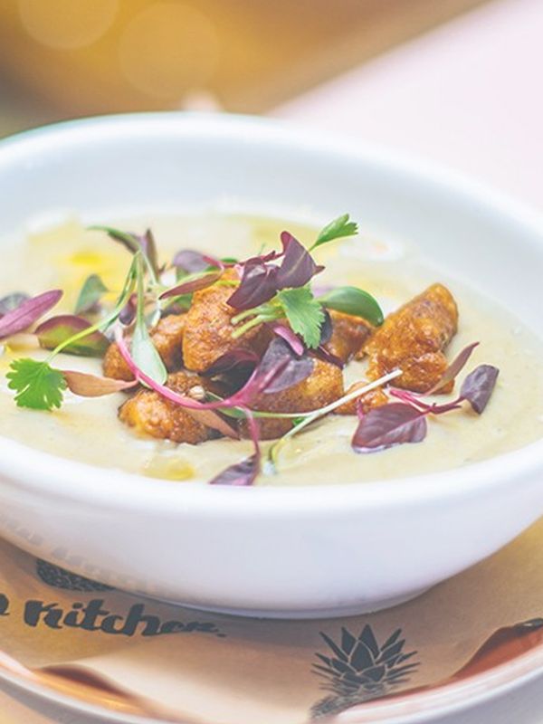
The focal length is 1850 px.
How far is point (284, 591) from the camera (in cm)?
45.6
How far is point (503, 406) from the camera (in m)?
0.519
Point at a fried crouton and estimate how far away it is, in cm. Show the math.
Position in the image: (415, 340)
Edge pixels: (394, 383), (448, 290)
Size in pixels = sqrt((448 - 394)^2 + (383 - 290)^2) = 108 px
Actual size ≈ 3.1 cm
Depth = focal length * actual size / size in pixels = 1850 * 3.1 / 108 = 53.1 cm
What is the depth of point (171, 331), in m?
0.525
